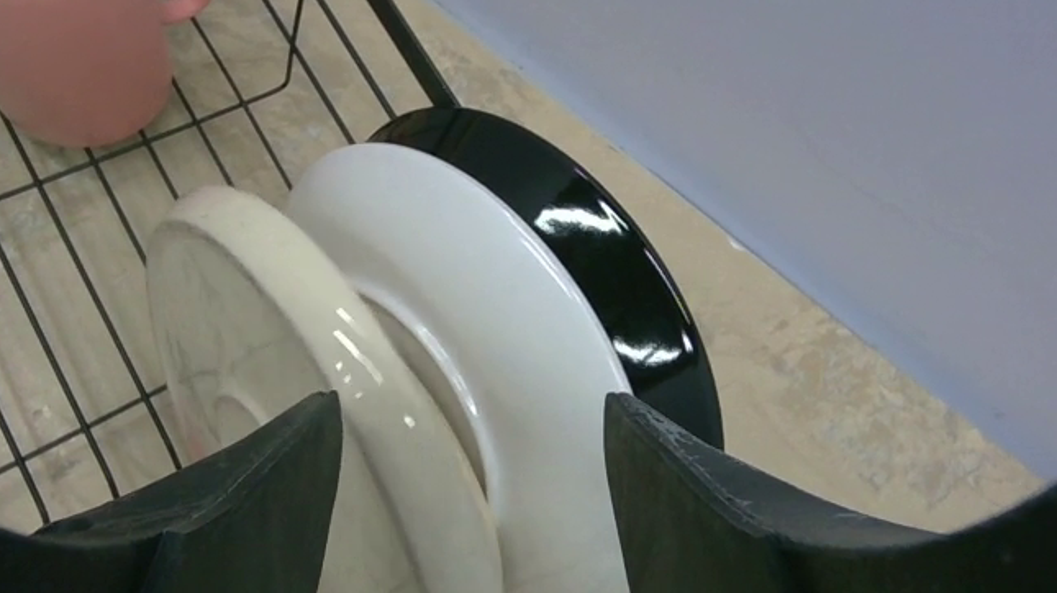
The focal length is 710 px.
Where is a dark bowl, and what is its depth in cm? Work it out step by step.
Pixel: (482, 143)
Edges: (429, 108), (714, 382)
Size in pixels = sqrt((714 - 429)^2 + (382 - 108)^2) = 395 px
Real size: about 13.2 cm
Depth = focal length * real size / size in pixels = 710 * 13.2 / 395 = 23.7 cm
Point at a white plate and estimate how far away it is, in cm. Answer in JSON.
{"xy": [438, 256], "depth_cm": 21.5}
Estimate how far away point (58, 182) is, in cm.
35.6
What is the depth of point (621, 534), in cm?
12.8
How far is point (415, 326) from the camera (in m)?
0.213
